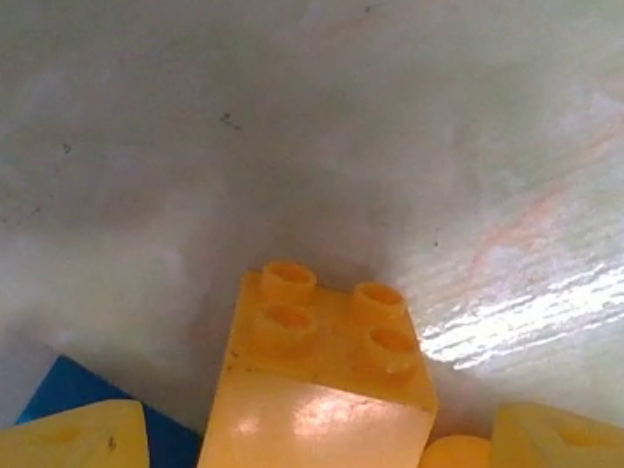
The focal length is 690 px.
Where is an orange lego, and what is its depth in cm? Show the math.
Location: (322, 412)
Opposite edges: (214, 410), (417, 461)
Size in the image = sqrt((417 - 214)**2 + (461 - 410)**2) = 209 px
Physical size ~ 3.0 cm
Distance = focal length * physical size / size in the image = 690 * 3.0 / 209 = 9.9 cm
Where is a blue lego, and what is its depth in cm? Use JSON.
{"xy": [69, 386], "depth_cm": 12.7}
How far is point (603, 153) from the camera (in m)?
0.122
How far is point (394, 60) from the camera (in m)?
0.117
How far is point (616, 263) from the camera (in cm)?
12.7
